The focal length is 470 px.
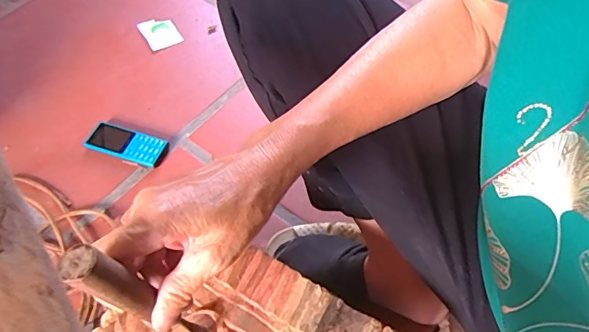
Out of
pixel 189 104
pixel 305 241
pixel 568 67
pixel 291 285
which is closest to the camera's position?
pixel 568 67

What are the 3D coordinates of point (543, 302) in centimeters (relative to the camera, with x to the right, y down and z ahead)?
(14.4, 7.9, 27.2)

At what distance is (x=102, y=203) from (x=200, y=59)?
318mm

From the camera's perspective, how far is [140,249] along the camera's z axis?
272 millimetres

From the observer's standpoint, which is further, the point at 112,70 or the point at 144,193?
the point at 112,70

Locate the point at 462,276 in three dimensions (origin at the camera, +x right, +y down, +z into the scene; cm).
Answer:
(13.9, 9.2, 38.9)

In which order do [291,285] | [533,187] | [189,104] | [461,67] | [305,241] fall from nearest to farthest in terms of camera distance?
1. [533,187]
2. [461,67]
3. [291,285]
4. [305,241]
5. [189,104]

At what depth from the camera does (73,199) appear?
0.690m

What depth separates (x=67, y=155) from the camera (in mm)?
733

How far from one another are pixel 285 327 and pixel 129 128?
48.9cm

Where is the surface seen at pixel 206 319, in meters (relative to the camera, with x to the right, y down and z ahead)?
(-0.073, 0.127, 0.389)

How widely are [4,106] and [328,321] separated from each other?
700mm

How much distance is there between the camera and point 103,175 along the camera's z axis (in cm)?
70.7

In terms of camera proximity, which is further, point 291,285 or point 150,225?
point 291,285

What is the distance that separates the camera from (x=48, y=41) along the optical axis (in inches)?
34.86

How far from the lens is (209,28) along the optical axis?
2.942 ft

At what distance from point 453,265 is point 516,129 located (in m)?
0.165

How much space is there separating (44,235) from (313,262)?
0.384 metres

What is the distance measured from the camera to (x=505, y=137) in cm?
27.0

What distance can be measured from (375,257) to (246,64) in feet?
0.864

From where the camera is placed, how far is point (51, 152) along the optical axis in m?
0.738

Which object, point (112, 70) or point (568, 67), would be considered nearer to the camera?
point (568, 67)

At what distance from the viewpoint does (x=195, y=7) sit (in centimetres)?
92.8
